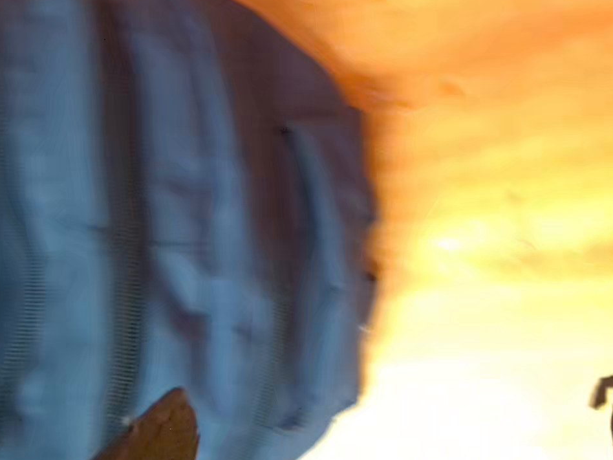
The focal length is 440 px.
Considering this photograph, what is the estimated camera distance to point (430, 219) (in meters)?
0.27

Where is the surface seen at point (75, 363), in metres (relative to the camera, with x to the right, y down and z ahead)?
(-0.087, 0.047, 0.205)

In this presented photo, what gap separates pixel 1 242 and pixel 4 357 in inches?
1.64

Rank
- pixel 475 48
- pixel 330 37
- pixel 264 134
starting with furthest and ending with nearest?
pixel 330 37
pixel 475 48
pixel 264 134

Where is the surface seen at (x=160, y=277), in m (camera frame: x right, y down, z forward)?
(-0.060, 0.017, 0.212)

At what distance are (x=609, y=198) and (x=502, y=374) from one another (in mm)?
118

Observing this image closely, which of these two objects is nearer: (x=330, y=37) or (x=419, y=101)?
(x=419, y=101)

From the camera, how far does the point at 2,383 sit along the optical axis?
0.21 metres

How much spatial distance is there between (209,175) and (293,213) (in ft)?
0.15

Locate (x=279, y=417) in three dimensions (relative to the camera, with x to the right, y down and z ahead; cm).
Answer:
(-1.0, 8.4, 23.6)

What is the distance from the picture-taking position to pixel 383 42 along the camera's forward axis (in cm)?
28.4

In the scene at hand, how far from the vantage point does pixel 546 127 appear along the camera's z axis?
24.1cm

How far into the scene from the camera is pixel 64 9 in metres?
0.21

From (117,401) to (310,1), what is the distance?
0.822ft

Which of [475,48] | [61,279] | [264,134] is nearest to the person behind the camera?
[61,279]

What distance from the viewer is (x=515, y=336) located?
25.2 cm

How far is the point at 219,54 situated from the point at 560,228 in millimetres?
213

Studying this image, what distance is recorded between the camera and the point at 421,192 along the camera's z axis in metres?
0.27

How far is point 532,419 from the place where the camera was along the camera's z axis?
24.9cm

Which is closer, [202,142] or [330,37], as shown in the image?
[202,142]

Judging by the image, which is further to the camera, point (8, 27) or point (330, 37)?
point (330, 37)

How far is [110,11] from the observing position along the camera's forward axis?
21.8cm

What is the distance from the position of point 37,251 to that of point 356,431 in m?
0.20
